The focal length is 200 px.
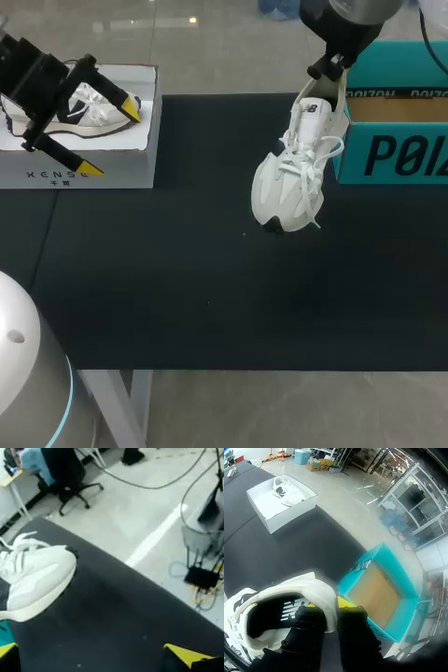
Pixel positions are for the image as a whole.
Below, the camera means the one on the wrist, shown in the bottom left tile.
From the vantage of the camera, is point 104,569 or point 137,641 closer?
point 137,641

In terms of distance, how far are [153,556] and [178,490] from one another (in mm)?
898

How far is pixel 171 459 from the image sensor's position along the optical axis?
241.3 centimetres

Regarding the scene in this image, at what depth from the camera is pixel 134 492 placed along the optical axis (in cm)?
222.8

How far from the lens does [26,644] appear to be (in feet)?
1.684

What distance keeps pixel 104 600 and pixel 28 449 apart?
2.186 m

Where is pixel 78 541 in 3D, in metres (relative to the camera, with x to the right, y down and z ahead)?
(-0.120, -0.066, 0.718)

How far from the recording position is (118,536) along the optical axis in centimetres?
183.9

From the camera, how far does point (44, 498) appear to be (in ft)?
10.769

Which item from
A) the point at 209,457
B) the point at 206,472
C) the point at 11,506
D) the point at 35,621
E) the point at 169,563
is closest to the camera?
the point at 35,621

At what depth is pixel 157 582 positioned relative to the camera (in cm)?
127.7

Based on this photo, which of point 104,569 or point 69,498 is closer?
point 104,569

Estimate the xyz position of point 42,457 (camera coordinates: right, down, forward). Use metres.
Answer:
(-0.734, -1.146, 1.913)

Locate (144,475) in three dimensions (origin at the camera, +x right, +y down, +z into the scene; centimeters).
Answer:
(43.0, -108.4, 240.1)

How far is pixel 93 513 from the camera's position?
226.9 centimetres

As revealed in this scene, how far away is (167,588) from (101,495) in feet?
5.536

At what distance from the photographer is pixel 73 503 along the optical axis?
8.666 feet

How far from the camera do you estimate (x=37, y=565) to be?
30.4cm

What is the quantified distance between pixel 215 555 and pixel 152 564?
0.486m

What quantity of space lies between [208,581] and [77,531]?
59.25 inches

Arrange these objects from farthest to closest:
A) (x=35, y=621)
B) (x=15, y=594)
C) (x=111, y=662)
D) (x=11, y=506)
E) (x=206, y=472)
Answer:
(x=11, y=506), (x=206, y=472), (x=35, y=621), (x=111, y=662), (x=15, y=594)

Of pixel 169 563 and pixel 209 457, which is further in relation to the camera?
pixel 209 457

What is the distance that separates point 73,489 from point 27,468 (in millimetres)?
647
